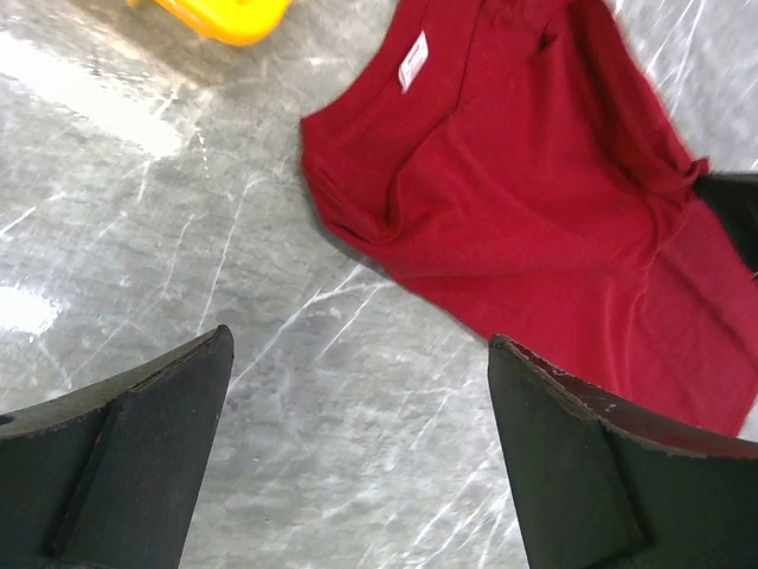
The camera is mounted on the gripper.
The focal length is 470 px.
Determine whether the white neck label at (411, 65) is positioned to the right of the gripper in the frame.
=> yes
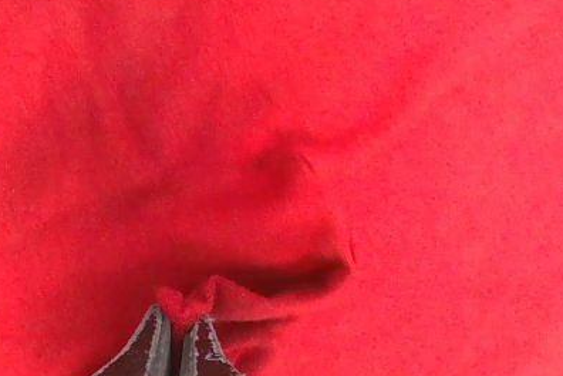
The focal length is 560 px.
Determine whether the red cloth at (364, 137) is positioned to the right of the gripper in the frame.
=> yes
